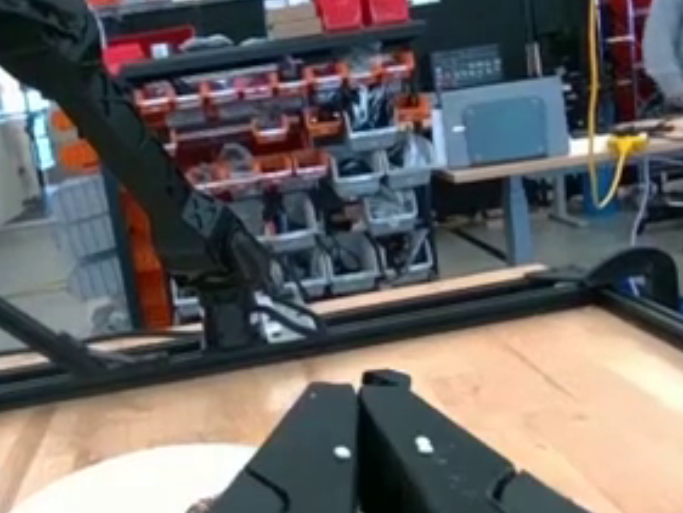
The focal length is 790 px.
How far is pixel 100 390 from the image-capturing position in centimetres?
71.0

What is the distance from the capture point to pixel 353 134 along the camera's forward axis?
2.247 m

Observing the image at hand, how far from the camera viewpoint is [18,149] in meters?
4.583

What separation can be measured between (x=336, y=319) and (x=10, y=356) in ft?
1.137

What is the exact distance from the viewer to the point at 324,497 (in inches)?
2.74

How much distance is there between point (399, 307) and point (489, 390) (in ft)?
0.637

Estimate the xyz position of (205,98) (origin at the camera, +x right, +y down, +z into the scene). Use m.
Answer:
(-0.394, -0.451, 2.229)

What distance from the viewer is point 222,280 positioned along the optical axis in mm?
735

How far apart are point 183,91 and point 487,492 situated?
2.280 metres

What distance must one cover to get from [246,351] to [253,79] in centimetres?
164.6

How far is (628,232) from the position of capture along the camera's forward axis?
3.548 metres

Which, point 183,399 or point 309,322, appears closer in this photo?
point 183,399

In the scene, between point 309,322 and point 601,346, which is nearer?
point 601,346

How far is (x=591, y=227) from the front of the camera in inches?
146.05

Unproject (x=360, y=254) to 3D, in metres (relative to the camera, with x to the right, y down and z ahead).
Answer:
(0.050, -0.006, 2.313)

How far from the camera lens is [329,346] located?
746mm

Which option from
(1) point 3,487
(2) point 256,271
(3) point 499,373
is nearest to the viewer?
(1) point 3,487

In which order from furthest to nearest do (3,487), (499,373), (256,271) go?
(256,271) → (499,373) → (3,487)

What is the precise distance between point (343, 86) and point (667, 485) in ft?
6.219

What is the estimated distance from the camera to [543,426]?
0.554 meters

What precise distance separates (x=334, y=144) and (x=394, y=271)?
0.410 m

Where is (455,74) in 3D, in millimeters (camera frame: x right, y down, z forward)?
(496, -808, 3556)

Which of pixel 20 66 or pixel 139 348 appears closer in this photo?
pixel 20 66
